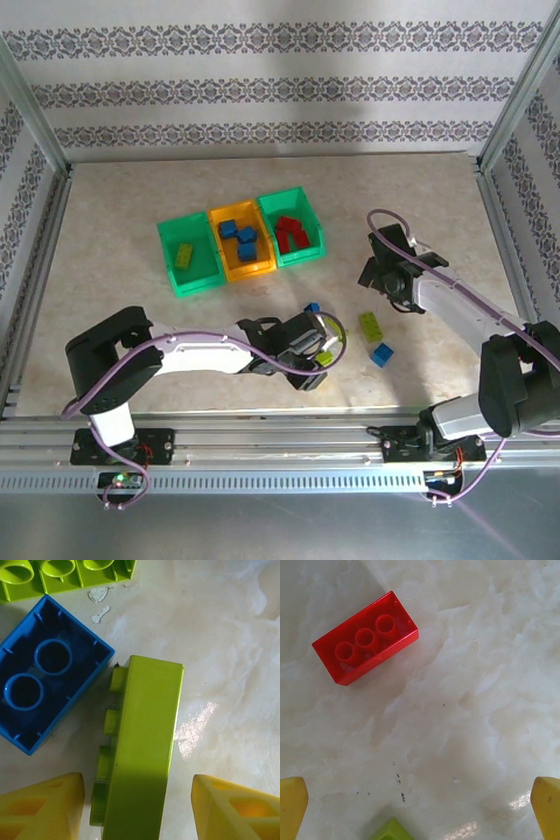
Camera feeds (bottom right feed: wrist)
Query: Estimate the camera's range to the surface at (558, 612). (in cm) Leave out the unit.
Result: 16.8
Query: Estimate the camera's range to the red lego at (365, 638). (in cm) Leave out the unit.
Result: 15.4
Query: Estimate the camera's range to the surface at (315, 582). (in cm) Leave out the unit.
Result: 17.5
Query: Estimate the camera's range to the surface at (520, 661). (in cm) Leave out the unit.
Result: 16.7
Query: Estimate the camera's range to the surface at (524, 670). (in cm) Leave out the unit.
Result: 16.7
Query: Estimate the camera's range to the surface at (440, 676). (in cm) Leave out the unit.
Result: 16.9
